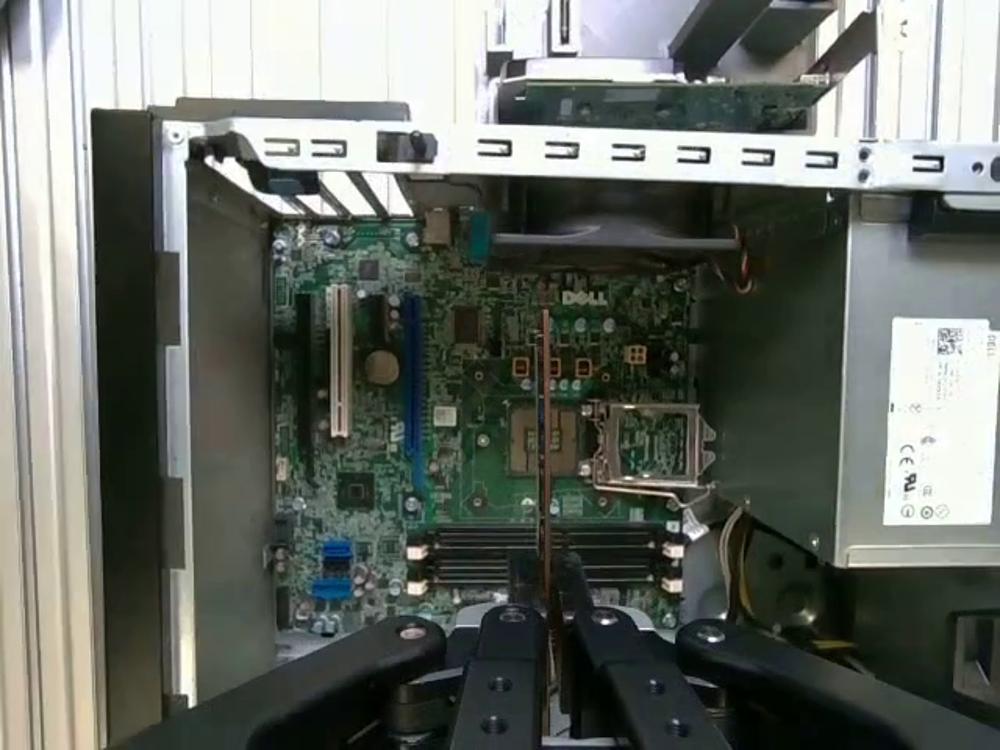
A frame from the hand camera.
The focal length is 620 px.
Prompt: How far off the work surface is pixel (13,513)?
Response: 0 millimeters

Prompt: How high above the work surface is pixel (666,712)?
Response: 293 millimeters

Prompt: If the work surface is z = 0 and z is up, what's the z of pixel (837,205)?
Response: 147 millimeters

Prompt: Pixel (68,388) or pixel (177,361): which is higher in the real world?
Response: pixel (177,361)

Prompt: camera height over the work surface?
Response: 373 millimeters

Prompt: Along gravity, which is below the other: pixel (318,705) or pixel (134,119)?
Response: pixel (134,119)

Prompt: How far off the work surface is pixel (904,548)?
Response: 151 millimeters

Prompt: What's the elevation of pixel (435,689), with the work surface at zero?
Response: 271 millimeters

